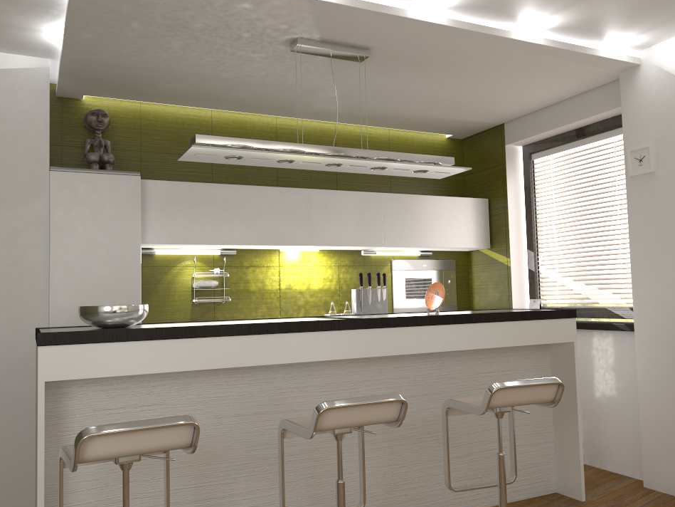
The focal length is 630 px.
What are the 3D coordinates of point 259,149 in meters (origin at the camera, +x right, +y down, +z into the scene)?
(-0.41, -0.55, 3.34)

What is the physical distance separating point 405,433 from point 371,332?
0.68 m

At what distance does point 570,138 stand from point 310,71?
7.16ft

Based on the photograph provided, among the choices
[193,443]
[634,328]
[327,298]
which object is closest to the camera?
[193,443]

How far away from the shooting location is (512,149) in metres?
5.35

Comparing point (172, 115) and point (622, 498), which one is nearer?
point (622, 498)

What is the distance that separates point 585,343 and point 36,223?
148 inches

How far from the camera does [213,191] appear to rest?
14.5 feet

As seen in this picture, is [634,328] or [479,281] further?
[479,281]

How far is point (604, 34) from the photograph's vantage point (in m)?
3.74

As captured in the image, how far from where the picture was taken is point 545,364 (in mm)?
3955

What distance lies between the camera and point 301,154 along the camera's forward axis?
3289 mm

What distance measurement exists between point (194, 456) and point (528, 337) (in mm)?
1955

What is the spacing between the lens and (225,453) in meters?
3.03

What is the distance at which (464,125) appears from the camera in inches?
211

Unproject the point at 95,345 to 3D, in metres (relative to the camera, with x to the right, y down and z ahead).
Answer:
(-1.00, 0.38, 2.62)

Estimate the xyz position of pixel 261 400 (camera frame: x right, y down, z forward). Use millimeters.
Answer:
(-377, 728, 3123)

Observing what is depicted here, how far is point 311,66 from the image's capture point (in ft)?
12.8

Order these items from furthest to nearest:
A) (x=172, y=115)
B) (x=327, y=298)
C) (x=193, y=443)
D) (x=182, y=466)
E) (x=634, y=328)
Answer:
(x=327, y=298), (x=172, y=115), (x=634, y=328), (x=182, y=466), (x=193, y=443)

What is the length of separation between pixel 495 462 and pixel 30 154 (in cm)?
332

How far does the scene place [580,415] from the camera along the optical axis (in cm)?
377

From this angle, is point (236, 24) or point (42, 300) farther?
point (42, 300)

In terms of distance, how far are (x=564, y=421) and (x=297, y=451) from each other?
5.66ft
